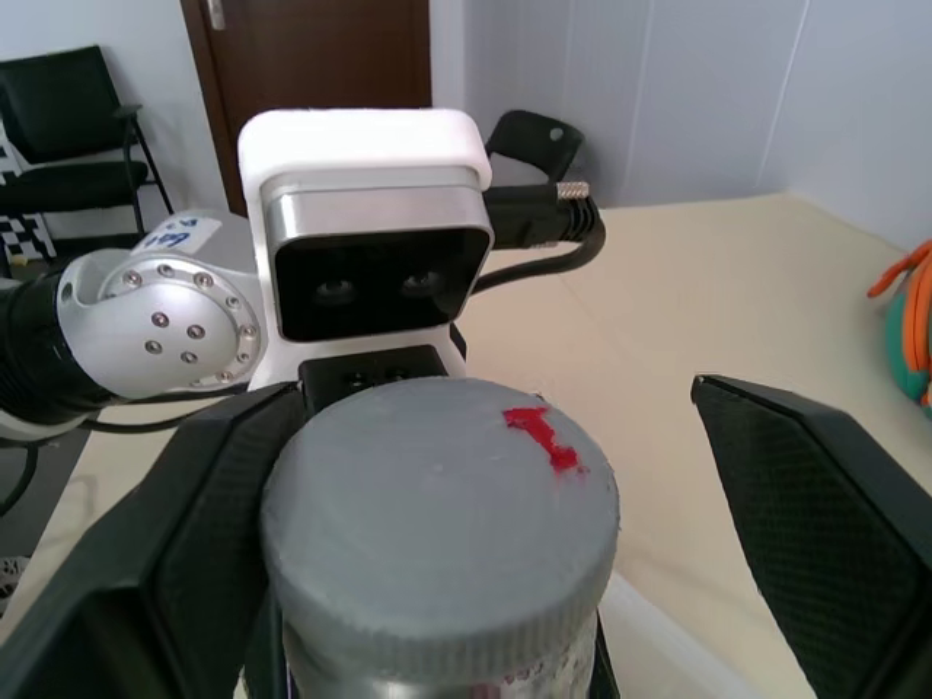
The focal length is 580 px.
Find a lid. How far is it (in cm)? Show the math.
Position in the image: (439, 526)
Endpoints: (264, 538), (616, 538)
Size in pixels = 616 - 264 = 352 px
Real size ≈ 4.3 cm
Depth = focal length · real size / size in pixels = 580 · 4.3 / 352 = 7.1 cm
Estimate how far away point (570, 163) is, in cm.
118.1
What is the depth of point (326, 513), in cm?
7.2
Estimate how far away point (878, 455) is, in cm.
6.8
